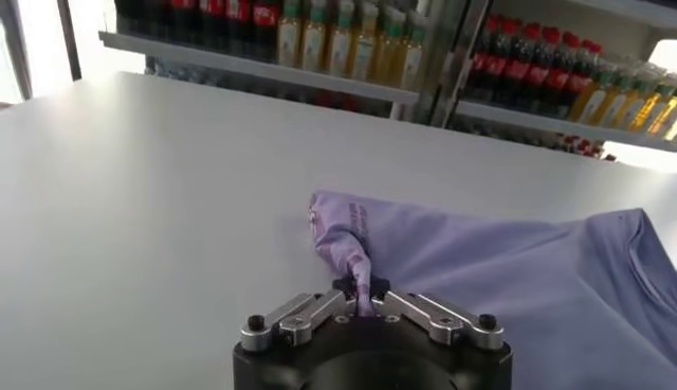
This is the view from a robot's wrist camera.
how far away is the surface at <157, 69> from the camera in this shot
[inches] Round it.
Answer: Somewhere near 47 inches.
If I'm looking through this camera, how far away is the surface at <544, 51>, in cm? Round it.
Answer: It's 103 centimeters away.
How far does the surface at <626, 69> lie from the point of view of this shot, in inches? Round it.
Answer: Around 42 inches.
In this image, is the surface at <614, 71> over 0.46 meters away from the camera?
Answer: Yes.
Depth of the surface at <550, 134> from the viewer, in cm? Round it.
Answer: Around 140 centimeters.
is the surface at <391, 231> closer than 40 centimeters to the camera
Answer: Yes.
